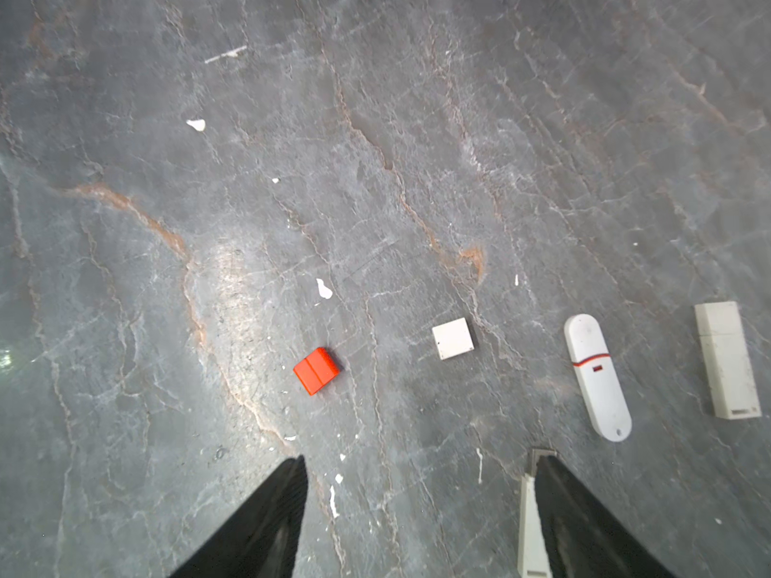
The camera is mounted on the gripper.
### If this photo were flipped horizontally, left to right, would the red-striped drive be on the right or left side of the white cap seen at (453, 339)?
Left

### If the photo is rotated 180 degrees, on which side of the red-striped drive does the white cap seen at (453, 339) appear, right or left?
Right

